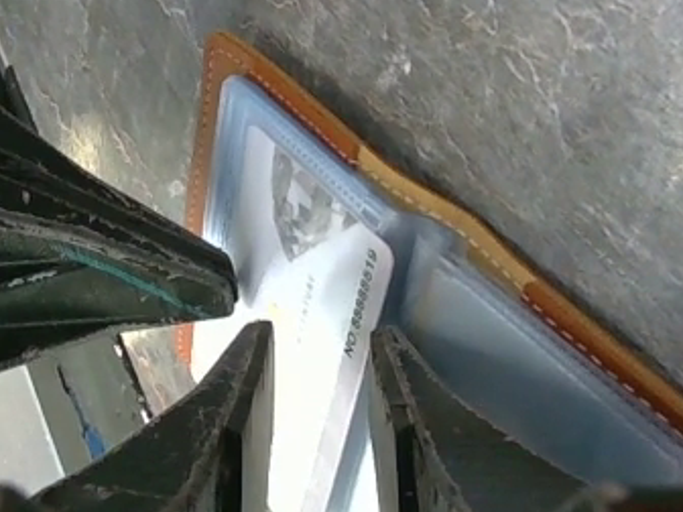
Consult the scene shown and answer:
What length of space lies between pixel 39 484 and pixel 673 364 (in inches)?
15.26

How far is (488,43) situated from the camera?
130 mm

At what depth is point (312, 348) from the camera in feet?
0.555

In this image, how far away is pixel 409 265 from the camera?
14.3cm

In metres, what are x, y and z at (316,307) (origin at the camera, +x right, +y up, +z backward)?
(-0.005, -0.011, -0.165)

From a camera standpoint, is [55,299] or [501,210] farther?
[55,299]

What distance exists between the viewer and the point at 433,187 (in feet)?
0.479

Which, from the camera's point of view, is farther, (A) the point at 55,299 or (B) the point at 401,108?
(A) the point at 55,299

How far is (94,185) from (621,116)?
0.109 m

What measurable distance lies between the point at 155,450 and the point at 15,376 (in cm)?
37.3

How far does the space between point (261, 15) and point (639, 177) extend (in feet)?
0.332

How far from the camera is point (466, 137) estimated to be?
0.137 m

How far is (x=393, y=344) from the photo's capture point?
130mm

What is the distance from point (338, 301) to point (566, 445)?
0.177ft

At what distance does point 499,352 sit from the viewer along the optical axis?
0.427 feet

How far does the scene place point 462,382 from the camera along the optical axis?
0.453ft

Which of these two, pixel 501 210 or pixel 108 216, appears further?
pixel 108 216

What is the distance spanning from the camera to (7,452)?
0.475 m

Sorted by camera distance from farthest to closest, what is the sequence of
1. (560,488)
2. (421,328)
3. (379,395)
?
1. (421,328)
2. (379,395)
3. (560,488)

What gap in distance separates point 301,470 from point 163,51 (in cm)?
12.1

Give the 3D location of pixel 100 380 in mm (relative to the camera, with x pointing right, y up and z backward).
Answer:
(-96, -50, -315)

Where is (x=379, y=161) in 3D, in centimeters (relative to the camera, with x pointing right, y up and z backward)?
(0.7, 1.8, -14.8)

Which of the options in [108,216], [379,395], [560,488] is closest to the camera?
[560,488]
